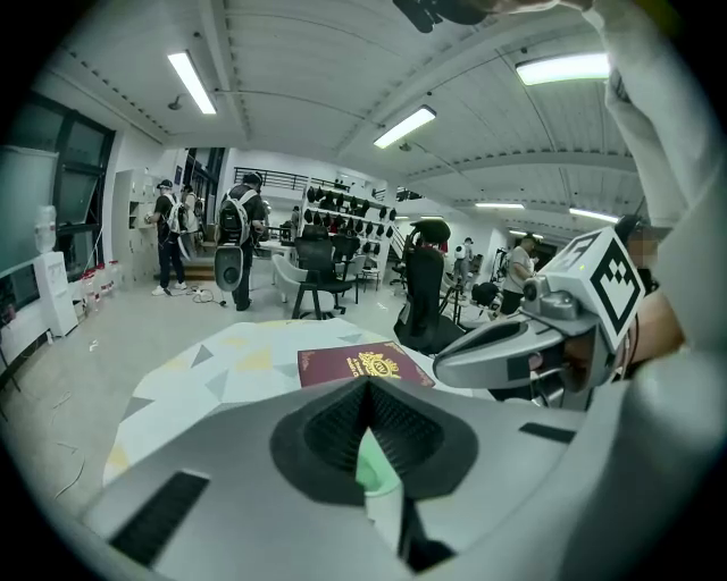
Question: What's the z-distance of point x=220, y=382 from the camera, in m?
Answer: It's 0.233m away.

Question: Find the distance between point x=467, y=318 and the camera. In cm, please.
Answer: 279.1cm.

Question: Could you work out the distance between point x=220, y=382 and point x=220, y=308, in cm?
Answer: About 213.3cm, straight-line.

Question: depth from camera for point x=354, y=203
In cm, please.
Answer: The depth is 319.6cm.

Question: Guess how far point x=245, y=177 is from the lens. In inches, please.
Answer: Around 56.9in.

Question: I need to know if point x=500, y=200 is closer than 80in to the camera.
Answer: no

